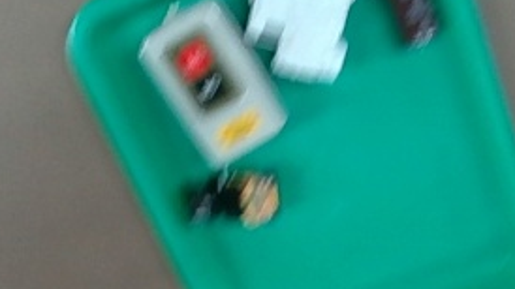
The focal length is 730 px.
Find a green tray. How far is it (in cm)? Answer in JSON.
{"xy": [421, 235], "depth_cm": 56.7}
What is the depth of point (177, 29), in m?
0.461
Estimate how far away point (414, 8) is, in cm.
47.5
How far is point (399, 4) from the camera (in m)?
0.477
